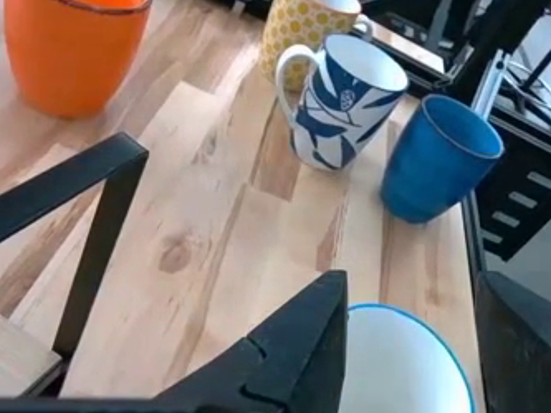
Camera-to-pixel x=50, y=190 range?
A: 331 mm
B: 32 mm
C: 152 mm
D: 70 mm
Answer:
C
what depth is pixel x=298, y=235 at
A: 442 mm
B: 289 mm
C: 189 mm
Answer:
A
Work out how far pixel x=10, y=276 is from the camera's viewpoint.
A: 79 mm
B: 128 mm
C: 206 mm
D: 334 mm
Answer:
D
camera to pixel x=0, y=52 distance pls
A: 464 mm
B: 241 mm
C: 126 mm
Answer:
A
So how far away from us is pixel x=373, y=113 in this picture?
A: 460 mm
B: 212 mm
Answer:
A
How far away from the viewer does pixel x=252, y=35 sit?
A: 150 mm
B: 1356 mm
C: 651 mm
D: 312 mm
Answer:
C
How far does the camera sit from pixel x=96, y=265?
A: 219 mm
B: 372 mm
Answer:
A
